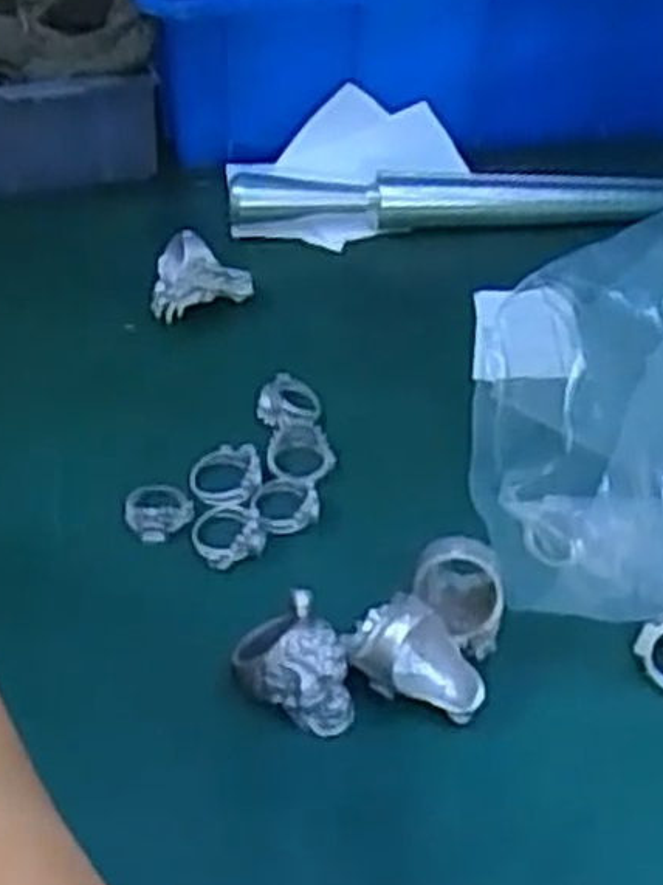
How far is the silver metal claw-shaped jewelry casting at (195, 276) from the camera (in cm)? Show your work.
Endpoints: (153, 286), (254, 286)
True span ≈ 3.8 cm
Span in the image = 254 − 153 = 101 px
Focal length ≈ 1180 px
Depth = focal length × true span ÷ span in the image = 1180 × 3.8 ÷ 101 = 44.4 cm
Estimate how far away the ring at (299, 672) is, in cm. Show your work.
Endpoints: (258, 626), (350, 727)
True span ≈ 3.7 cm
Span in the image = √((350 − 258)² + (727 − 626)²) = 137 px
Depth = focal length × true span ÷ span in the image = 1180 × 3.7 ÷ 137 = 31.9 cm
